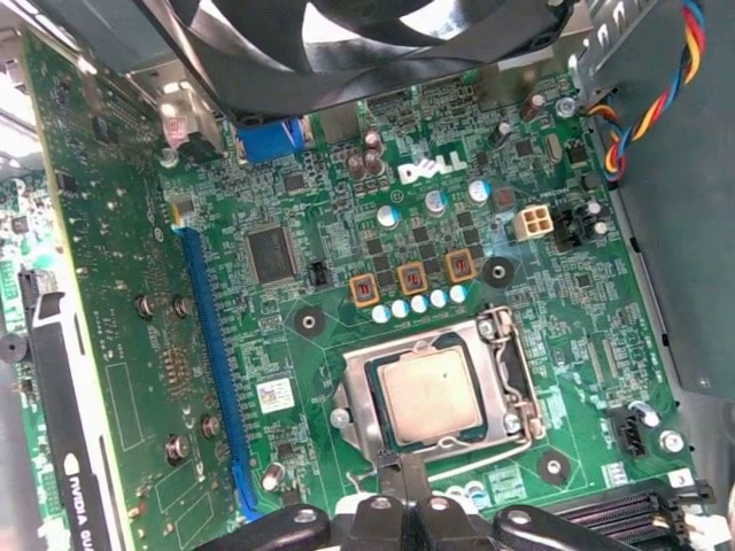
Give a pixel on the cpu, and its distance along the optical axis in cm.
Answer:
(430, 392), 16.7 cm

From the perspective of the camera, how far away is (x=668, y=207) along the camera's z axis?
15.8cm

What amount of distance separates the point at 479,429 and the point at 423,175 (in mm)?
99

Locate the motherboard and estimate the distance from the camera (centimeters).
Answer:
(343,241), 17.9 centimeters

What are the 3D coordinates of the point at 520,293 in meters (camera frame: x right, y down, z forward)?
(0.059, 0.005, 0.175)

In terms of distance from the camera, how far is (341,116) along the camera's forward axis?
6.44 inches

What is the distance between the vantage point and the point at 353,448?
0.566 feet

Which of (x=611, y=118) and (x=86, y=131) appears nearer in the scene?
(x=86, y=131)

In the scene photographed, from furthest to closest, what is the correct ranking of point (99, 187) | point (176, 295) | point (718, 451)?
point (718, 451) > point (176, 295) > point (99, 187)

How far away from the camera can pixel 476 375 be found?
167 mm

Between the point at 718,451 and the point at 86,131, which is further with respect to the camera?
the point at 718,451

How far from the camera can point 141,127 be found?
0.163 meters

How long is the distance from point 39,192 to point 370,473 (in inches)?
6.90

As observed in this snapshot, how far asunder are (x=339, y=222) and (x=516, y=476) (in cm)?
11.8

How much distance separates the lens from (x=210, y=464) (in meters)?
0.146

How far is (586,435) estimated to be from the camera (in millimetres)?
170

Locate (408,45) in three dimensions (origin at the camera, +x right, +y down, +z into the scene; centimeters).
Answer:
(1.1, -6.6, 12.6)

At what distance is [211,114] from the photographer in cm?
17.8

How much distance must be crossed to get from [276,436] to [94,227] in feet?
0.326
